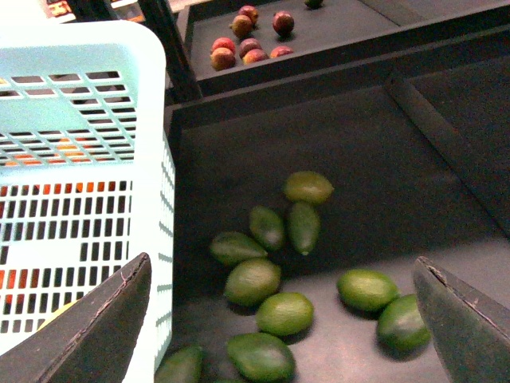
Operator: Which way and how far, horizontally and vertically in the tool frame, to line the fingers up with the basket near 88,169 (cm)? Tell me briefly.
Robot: Shift 22.3 centimetres left and 10.4 centimetres down.
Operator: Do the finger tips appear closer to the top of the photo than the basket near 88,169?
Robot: No.
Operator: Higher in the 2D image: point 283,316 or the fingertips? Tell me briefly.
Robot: In the 2D image, the fingertips appear higher than point 283,316.
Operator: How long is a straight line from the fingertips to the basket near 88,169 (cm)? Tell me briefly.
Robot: My estimate: 37.9 centimetres.
